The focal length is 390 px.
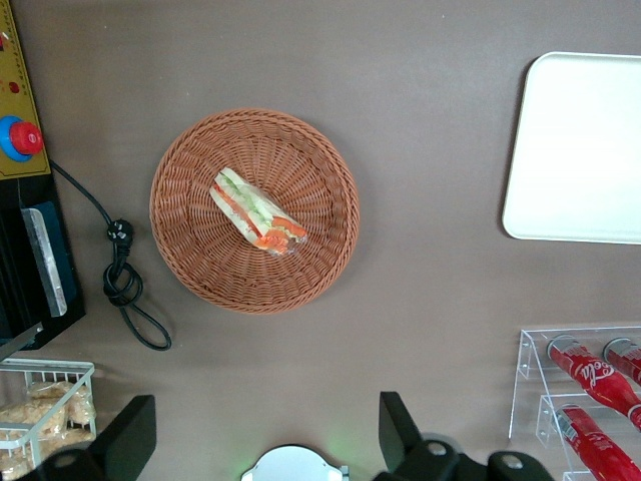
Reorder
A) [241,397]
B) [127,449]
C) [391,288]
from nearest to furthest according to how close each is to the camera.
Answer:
[127,449] → [391,288] → [241,397]

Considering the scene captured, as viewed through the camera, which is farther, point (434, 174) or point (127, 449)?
point (434, 174)

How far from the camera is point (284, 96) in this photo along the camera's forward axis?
559mm

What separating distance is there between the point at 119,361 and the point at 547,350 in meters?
0.724

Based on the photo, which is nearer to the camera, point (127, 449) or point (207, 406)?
point (127, 449)

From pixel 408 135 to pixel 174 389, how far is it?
1.874 feet

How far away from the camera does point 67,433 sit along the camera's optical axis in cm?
64.2

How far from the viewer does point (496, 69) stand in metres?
0.549

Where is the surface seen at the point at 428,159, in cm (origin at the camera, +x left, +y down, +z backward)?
(-15.7, -12.8, -57.9)

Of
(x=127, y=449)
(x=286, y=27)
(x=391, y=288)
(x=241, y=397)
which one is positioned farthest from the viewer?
(x=241, y=397)

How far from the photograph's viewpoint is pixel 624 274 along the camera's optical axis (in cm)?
61.9

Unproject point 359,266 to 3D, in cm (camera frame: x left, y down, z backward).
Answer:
(-5.7, 3.2, -61.8)

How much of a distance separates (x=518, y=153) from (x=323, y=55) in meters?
0.319

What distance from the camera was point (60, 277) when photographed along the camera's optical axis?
0.568 meters

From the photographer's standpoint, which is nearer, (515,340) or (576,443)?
(576,443)

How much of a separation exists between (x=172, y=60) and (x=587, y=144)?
61.5 cm

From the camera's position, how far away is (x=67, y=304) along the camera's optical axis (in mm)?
585

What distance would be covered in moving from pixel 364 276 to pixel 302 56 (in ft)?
1.108

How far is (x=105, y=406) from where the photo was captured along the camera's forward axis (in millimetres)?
680

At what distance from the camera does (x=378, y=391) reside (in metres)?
0.671

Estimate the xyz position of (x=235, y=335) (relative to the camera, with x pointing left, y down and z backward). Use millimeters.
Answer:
(146, 149, -647)

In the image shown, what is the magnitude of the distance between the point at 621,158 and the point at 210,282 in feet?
2.108

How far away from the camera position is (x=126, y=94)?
558mm
